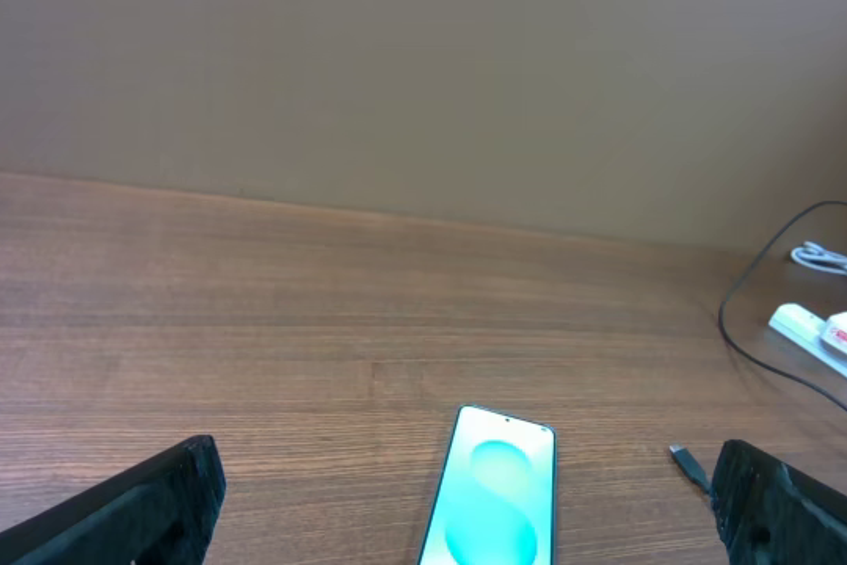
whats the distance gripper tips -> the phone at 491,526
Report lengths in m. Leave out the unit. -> 0.206
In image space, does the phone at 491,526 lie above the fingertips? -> no
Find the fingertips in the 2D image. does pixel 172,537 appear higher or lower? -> lower
